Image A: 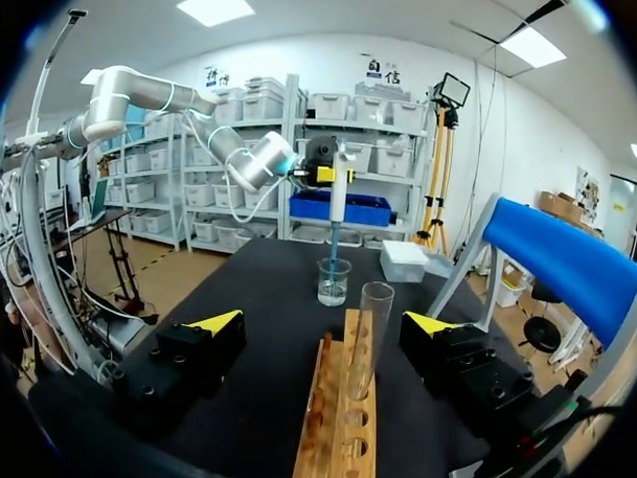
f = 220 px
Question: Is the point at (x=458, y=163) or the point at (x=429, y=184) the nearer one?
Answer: The point at (x=429, y=184).

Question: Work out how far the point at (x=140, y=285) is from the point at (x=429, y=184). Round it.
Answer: 2.8 m.

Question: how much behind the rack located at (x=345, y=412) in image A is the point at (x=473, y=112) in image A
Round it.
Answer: 1.6 m.

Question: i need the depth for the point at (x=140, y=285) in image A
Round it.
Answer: 1.5 m.

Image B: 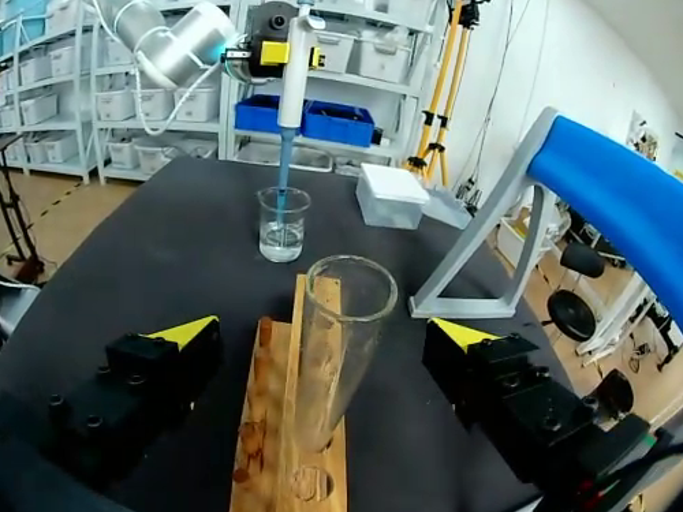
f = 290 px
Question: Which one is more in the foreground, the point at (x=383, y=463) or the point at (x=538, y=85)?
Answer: The point at (x=383, y=463).

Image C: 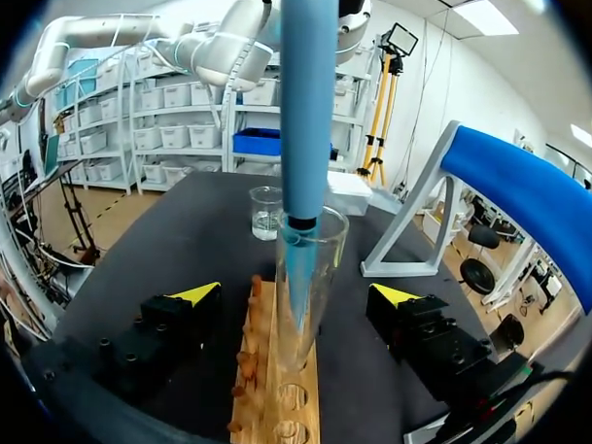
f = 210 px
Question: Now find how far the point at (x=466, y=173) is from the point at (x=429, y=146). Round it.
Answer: 2.6 m.

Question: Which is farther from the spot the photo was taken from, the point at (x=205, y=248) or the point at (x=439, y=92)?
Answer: The point at (x=439, y=92).

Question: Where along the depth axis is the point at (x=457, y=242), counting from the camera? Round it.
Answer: 1.8 m.

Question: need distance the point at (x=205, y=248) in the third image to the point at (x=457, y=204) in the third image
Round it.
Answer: 0.4 m.

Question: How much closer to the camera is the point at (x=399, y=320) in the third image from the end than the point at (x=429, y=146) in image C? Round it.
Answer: 1.7 m.

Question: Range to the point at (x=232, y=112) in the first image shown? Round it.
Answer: 1.7 m.

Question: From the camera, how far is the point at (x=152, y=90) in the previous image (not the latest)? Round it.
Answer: 1.4 m.

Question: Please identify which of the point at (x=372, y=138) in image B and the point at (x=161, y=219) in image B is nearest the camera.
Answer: The point at (x=161, y=219) in image B.

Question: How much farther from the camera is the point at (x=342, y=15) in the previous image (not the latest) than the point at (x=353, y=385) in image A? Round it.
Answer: 1.1 m.

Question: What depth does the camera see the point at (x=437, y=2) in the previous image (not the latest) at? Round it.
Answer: 1.1 m.

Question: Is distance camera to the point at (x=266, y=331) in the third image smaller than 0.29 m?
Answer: Yes.

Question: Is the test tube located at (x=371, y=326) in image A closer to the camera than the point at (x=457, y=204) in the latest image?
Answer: Yes.

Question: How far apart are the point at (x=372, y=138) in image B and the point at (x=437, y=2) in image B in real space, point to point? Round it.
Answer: 1.0 m.

